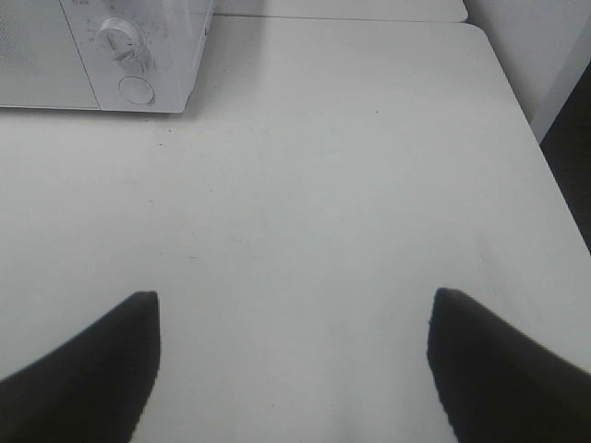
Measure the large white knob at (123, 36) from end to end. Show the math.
True span ≈ 3.8 cm
Edge pixels: (109, 55), (134, 23)
Span in pixels = √((134 − 109)² + (55 − 23)²) = 41 px
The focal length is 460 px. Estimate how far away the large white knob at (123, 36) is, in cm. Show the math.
Distance from the camera = focal length × true span / span in pixels = 460 × 3.8 / 41 = 42.6 cm
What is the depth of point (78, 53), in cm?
45.9
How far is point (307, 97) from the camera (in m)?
0.567
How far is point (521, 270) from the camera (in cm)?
41.4
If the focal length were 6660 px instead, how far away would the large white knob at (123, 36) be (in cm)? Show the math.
Distance from the camera = focal length × true span / span in pixels = 6660 × 3.8 / 41 = 617.3 cm
